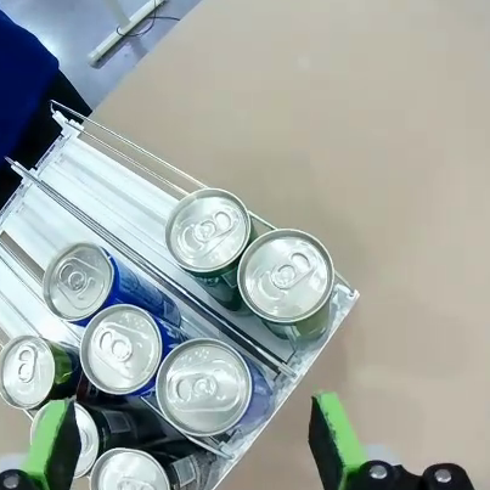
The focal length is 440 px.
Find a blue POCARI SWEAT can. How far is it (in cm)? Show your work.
Pixel: (213, 392)
Edge pixels: (215, 339), (215, 434)
Size in pixels = 434 - 339 = 95 px
Physical size ≈ 5.0 cm
Distance from the camera = focal length * physical size / size in pixels = 440 * 5.0 / 95 = 23.2 cm
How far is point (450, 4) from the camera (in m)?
0.409
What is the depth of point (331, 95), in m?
0.415
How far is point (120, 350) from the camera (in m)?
0.245
